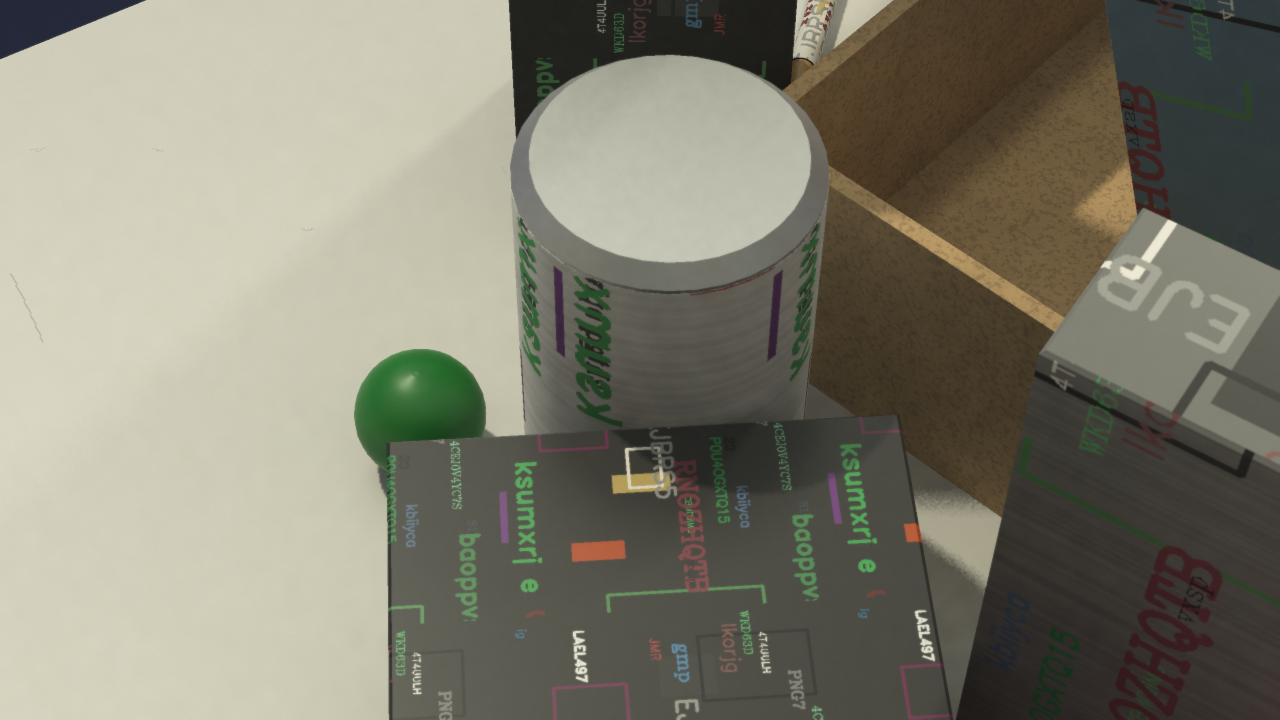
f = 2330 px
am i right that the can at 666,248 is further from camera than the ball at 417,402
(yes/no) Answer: No
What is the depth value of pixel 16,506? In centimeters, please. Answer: Approximately 57.1 cm
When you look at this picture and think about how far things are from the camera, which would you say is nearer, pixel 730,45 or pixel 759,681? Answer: Pixel 759,681
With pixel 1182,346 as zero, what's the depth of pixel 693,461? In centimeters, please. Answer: Approximately 9.6 cm
